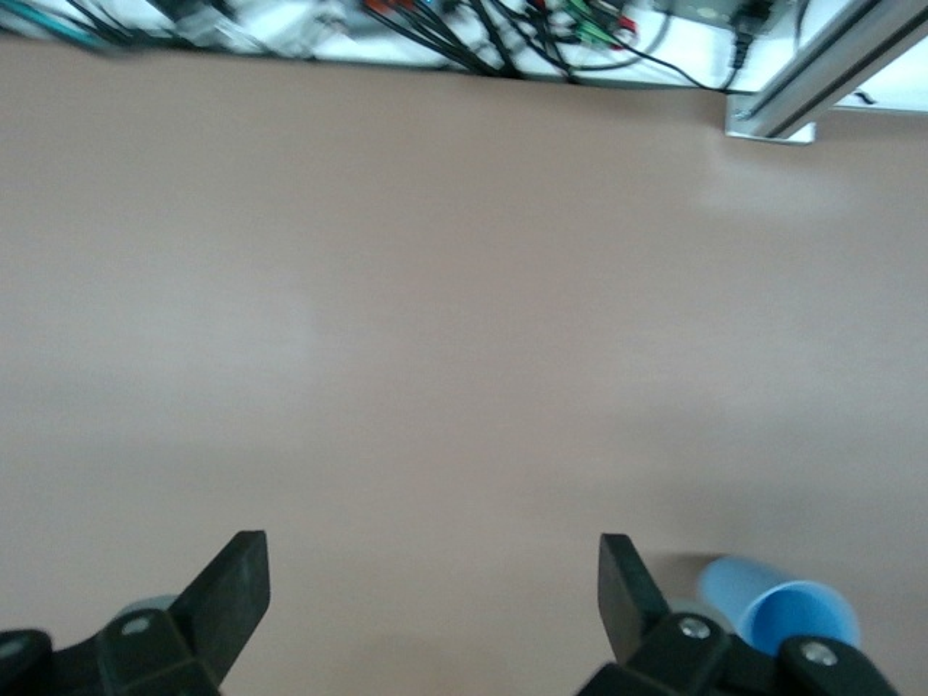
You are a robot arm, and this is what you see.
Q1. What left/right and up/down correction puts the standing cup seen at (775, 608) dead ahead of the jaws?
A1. 256 millimeters right, then 166 millimeters down.

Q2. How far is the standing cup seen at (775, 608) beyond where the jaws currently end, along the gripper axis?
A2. 271 millimeters.

